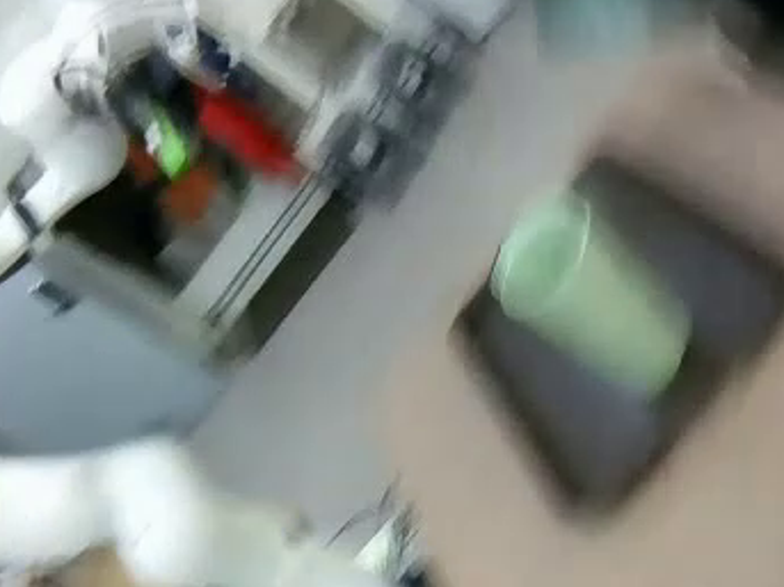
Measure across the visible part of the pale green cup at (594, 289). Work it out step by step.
True size ≈ 18.1 cm
Edge pixels: (510, 233), (685, 350)
Size in pixels = sqrt((685 - 510)^2 + (350 - 233)^2) = 211 px
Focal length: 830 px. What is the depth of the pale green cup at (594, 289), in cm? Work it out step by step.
Depth = focal length * true size / size in pixels = 830 * 18.1 / 211 = 71.2 cm
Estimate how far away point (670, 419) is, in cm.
66.9
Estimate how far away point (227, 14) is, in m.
3.871
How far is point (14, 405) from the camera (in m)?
3.924
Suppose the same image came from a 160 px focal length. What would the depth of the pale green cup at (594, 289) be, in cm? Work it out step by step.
Depth = focal length * true size / size in pixels = 160 * 18.1 / 211 = 13.7 cm
